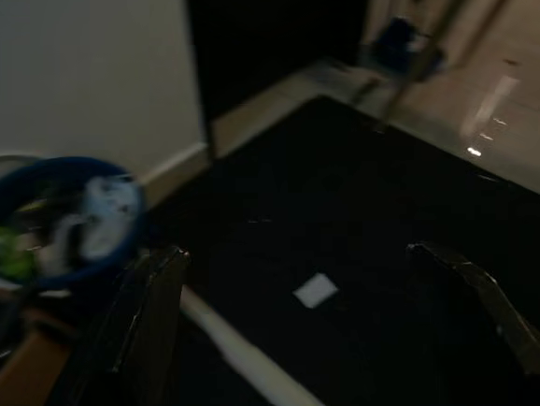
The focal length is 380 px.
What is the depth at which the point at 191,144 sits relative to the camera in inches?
44.92

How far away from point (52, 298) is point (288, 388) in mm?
493

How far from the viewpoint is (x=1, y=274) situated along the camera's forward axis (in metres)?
0.640

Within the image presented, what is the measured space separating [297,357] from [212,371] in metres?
0.188

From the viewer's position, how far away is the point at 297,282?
96.3 cm

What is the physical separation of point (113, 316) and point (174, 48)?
0.948 m

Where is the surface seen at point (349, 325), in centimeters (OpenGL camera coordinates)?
(18.6, -28.4, -89.3)

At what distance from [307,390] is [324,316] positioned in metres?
0.169

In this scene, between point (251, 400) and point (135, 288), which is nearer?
point (135, 288)

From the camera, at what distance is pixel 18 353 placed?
54.0cm

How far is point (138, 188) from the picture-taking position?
78.2cm

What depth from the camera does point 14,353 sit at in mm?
564

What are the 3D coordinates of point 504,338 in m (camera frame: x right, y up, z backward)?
(0.042, -0.024, -0.069)

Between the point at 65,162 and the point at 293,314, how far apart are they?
60.5cm

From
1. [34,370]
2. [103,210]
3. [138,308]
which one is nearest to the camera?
[138,308]

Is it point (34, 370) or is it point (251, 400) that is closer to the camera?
point (34, 370)

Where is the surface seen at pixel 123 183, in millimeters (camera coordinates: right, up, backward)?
(-297, 39, -788)

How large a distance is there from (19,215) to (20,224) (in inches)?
0.69

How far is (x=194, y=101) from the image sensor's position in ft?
3.459

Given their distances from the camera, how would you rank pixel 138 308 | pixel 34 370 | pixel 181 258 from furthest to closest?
1. pixel 34 370
2. pixel 181 258
3. pixel 138 308

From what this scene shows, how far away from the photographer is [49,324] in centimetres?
62.5

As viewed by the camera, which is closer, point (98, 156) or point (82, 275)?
point (82, 275)

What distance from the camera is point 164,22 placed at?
0.867 metres
